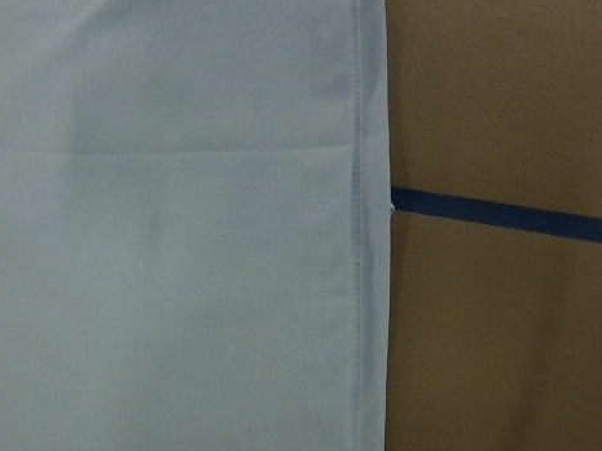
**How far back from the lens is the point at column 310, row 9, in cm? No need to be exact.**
25 centimetres, roughly.

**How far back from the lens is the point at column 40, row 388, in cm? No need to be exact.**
27 centimetres, roughly.

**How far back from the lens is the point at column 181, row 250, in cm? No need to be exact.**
26 centimetres, roughly.

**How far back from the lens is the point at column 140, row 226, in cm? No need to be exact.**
26 centimetres, roughly.

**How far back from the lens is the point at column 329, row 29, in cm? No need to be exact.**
25 centimetres, roughly.

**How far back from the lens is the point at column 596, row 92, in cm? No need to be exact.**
25 centimetres, roughly.

